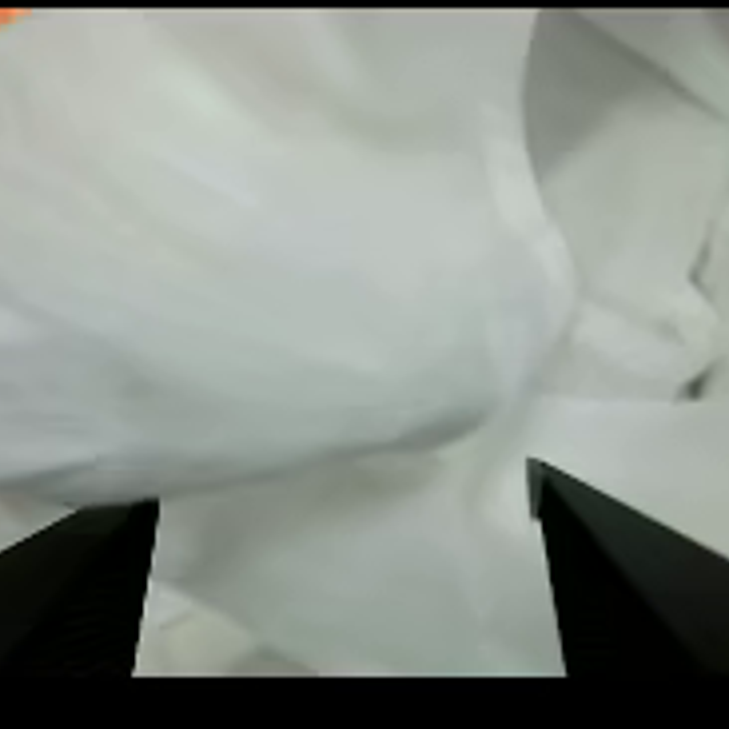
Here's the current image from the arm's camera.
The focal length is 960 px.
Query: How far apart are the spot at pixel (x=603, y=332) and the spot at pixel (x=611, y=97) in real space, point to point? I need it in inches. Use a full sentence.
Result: The distance separating the spot at pixel (x=603, y=332) and the spot at pixel (x=611, y=97) is roughly 2.5 inches.
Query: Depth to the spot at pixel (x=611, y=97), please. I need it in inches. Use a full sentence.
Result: Along the camera's viewing axis, the spot at pixel (x=611, y=97) is 10.3 inches out.
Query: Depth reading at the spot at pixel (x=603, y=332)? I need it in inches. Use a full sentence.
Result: Along the camera's viewing axis, the spot at pixel (x=603, y=332) is 10.7 inches out.
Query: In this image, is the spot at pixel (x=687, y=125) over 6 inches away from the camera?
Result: Yes.
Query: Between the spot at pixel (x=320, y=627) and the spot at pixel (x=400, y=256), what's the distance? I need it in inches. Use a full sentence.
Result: Measured in 3D, the distance from the spot at pixel (x=320, y=627) to the spot at pixel (x=400, y=256) is 4.2 inches.
